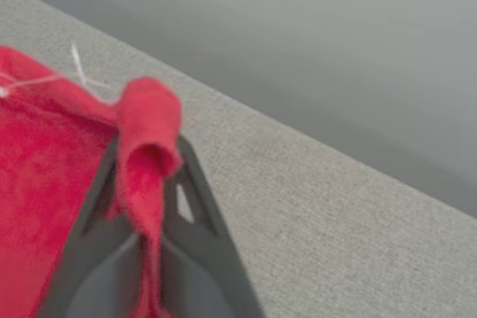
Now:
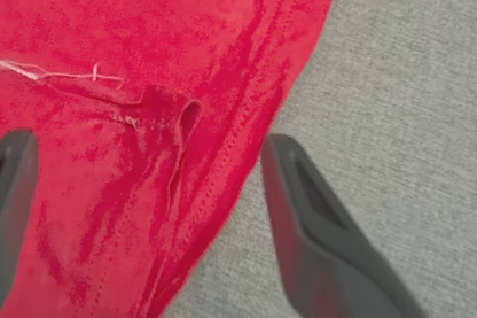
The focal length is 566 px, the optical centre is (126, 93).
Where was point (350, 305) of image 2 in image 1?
on the gripper
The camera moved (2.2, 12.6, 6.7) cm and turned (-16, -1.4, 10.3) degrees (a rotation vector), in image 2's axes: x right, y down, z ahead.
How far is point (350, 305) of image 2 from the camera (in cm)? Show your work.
In image 1: it moves with the camera, so can't triangulate
Depth by eye ≈ 7.3 cm
